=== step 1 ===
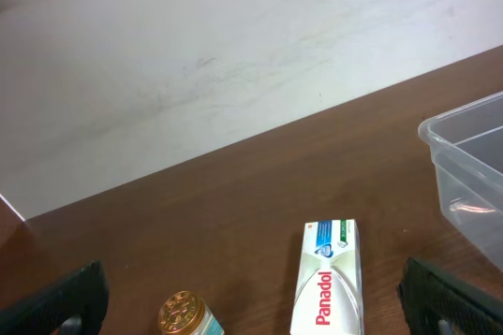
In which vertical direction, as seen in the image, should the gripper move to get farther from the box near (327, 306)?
up
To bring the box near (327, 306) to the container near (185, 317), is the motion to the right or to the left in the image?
left
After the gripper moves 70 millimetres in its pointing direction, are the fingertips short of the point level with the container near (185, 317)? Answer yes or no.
yes
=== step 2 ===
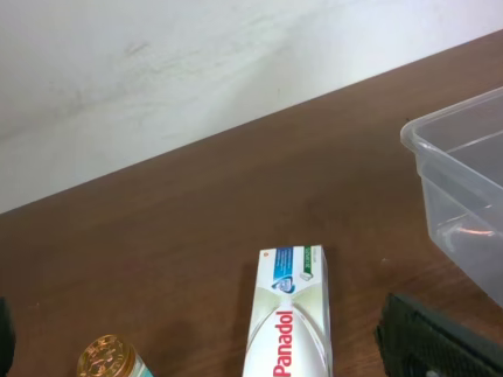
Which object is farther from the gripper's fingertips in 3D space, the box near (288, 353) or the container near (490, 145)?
the container
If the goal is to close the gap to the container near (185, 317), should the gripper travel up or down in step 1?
down
